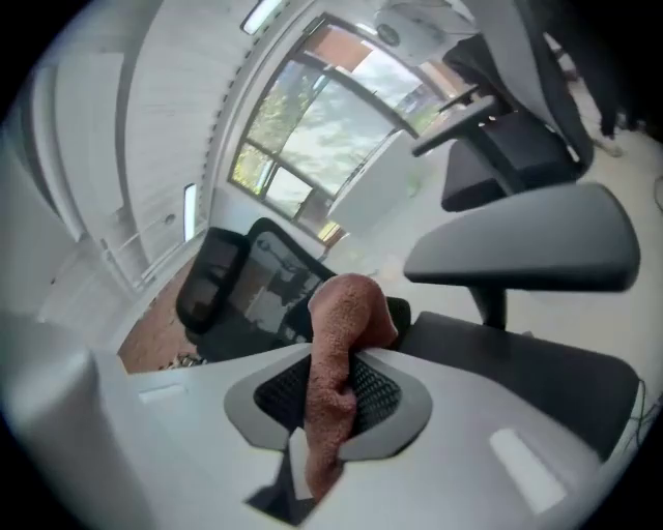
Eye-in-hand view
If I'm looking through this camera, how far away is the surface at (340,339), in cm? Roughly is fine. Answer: 8 centimetres.
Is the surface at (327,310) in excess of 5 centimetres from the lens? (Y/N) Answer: Y.
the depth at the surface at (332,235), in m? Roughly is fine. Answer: 3.35 metres.
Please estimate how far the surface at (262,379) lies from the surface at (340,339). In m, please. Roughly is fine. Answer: 0.05 metres.
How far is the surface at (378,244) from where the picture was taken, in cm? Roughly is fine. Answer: 175 centimetres.
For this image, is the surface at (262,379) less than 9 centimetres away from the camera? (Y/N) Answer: Y.
